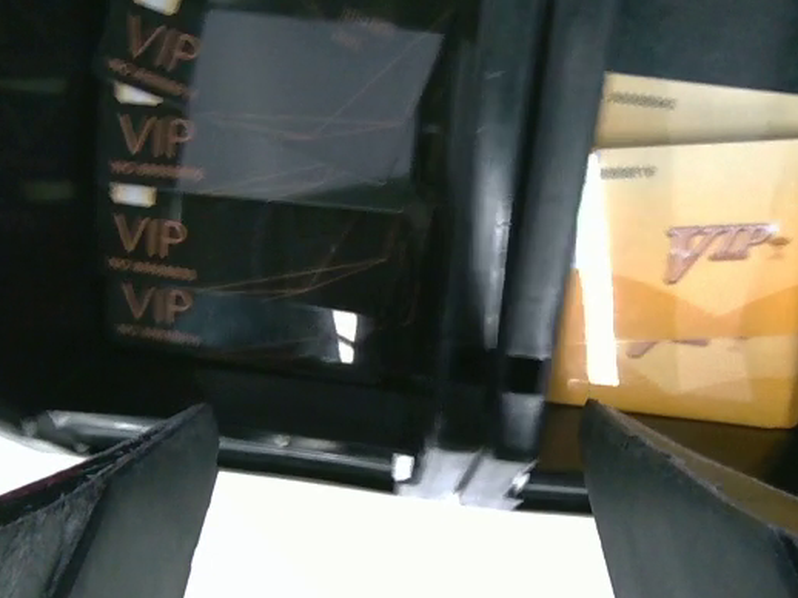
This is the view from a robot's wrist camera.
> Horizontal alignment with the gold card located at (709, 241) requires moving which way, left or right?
I'd say right.
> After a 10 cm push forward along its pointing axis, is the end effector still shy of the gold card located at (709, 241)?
Nope
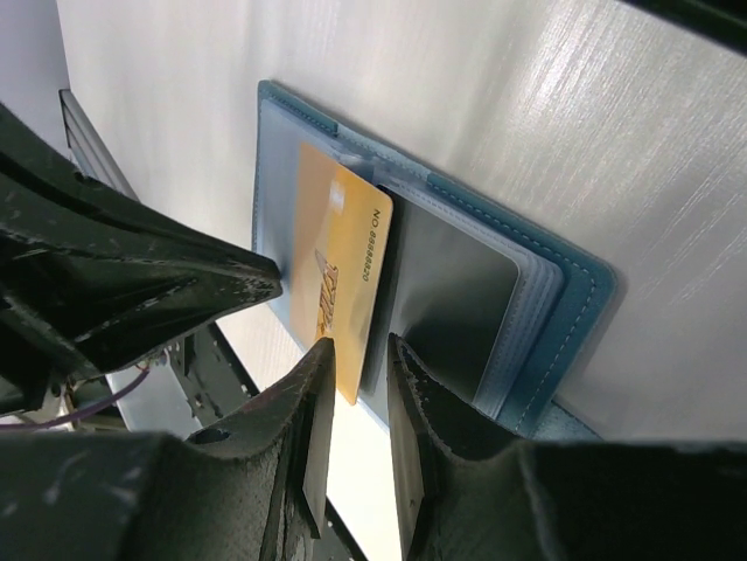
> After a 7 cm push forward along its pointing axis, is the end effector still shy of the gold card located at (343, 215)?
Nope
